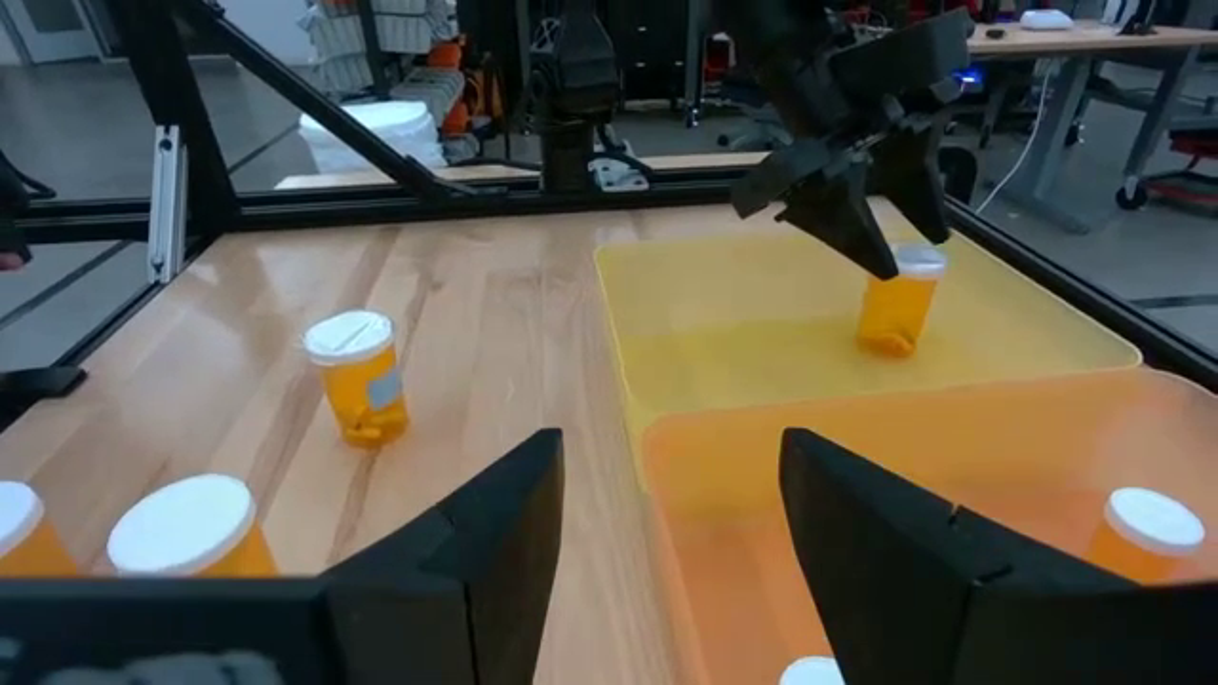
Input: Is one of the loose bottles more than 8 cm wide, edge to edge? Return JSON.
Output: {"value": false}
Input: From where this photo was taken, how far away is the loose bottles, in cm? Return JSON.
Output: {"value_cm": 32.3}
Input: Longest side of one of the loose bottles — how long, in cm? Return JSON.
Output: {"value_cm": 7.6}
